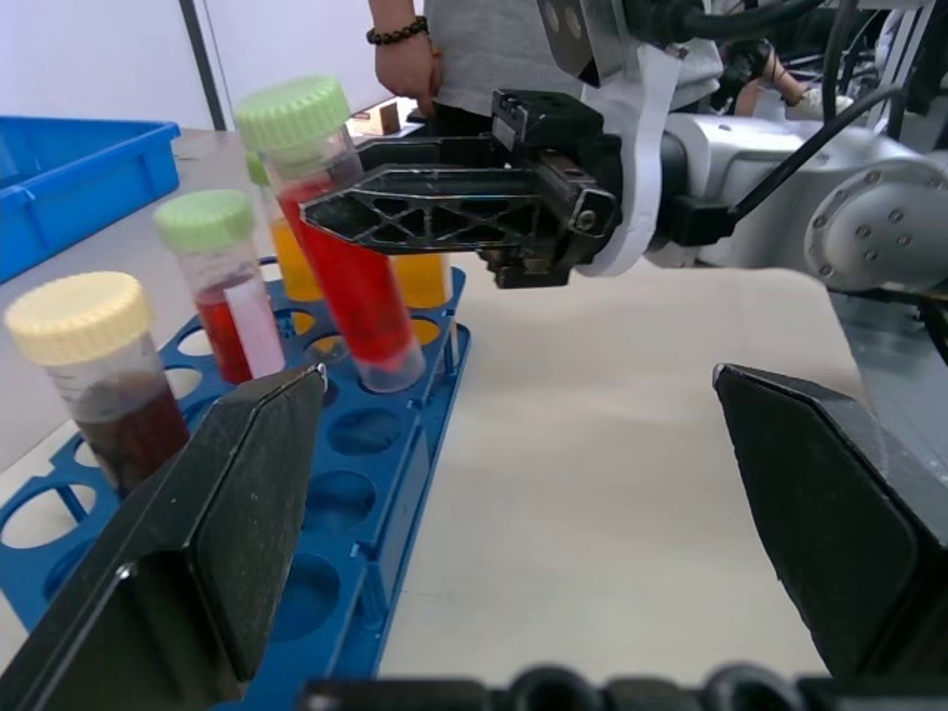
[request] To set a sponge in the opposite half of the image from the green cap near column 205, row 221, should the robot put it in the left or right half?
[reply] Right
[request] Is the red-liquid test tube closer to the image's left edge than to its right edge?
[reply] Yes
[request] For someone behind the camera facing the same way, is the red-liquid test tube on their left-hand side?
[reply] Yes
